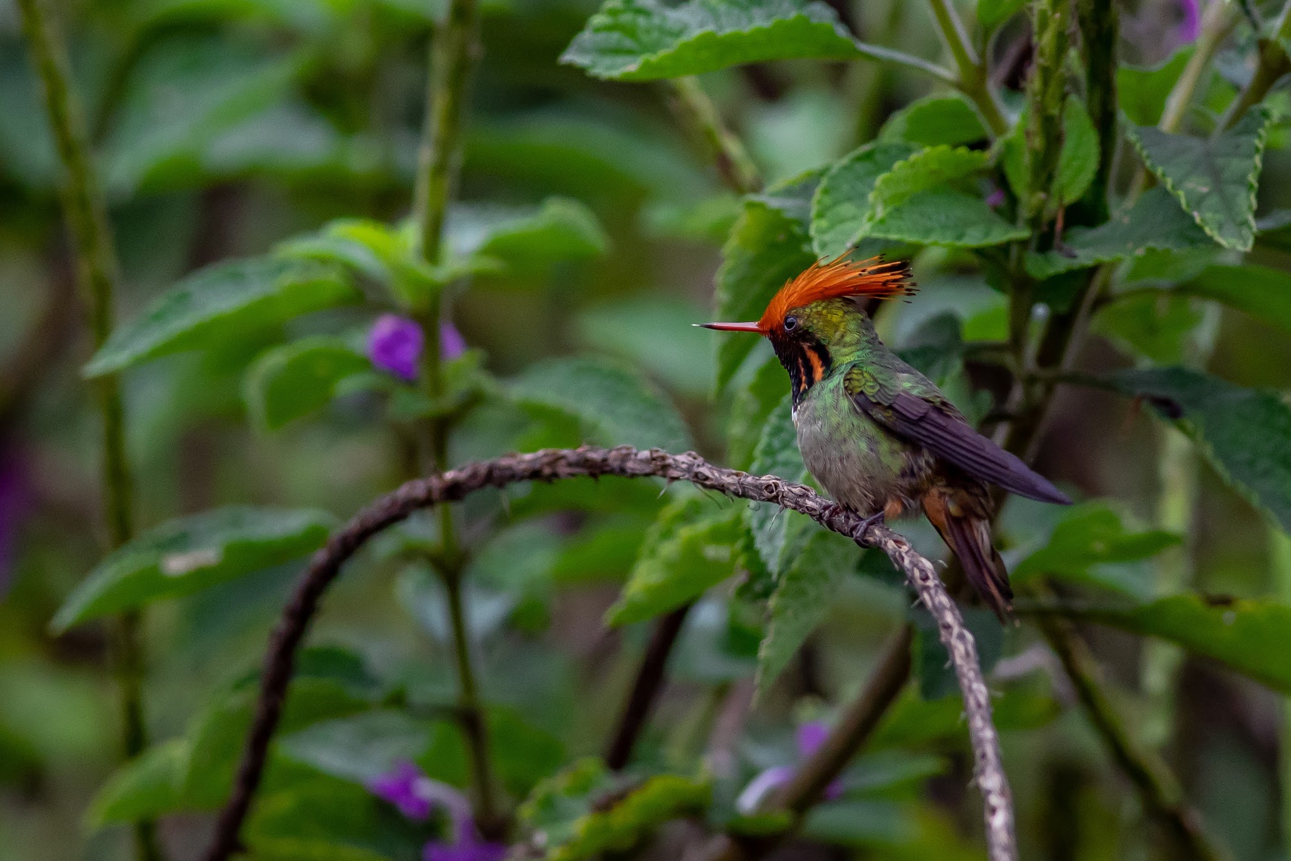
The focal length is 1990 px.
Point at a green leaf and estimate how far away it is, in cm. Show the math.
Position in the image: (708, 32)
Endpoints: (565, 49), (841, 24)
Size in the image = sqrt((841 - 565)^2 + (49 - 24)^2) = 277 px
True size ≈ 4.0 cm
Distance = focal length * true size / size in the image = 1990 * 4.0 / 277 = 28.7 cm
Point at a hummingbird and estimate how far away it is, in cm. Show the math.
Position in the image: (887, 419)
Endpoints: (784, 285), (1012, 598)
Size in the image = sqrt((1012 - 784)^2 + (598 - 285)^2) = 387 px
True size ≈ 5.6 cm
Distance = focal length * true size / size in the image = 1990 * 5.6 / 387 = 28.8 cm
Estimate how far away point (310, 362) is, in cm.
35.7
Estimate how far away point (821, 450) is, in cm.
28.9
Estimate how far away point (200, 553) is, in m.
0.351
